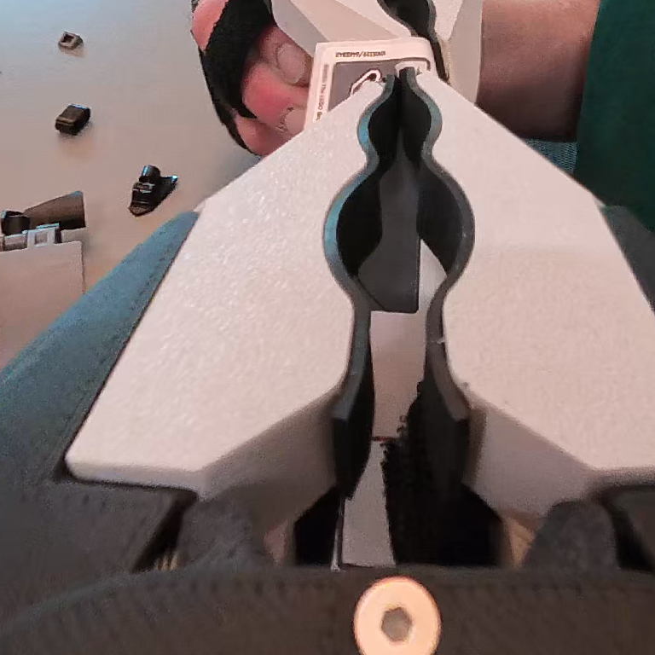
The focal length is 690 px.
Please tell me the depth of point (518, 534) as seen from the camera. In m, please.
0.092 m
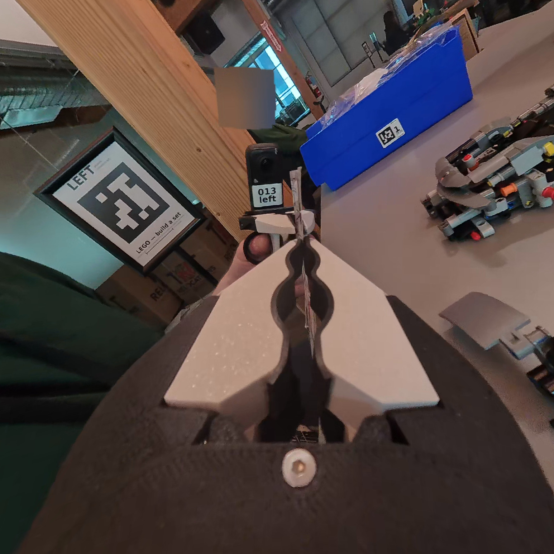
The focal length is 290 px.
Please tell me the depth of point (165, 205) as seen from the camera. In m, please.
0.827 m
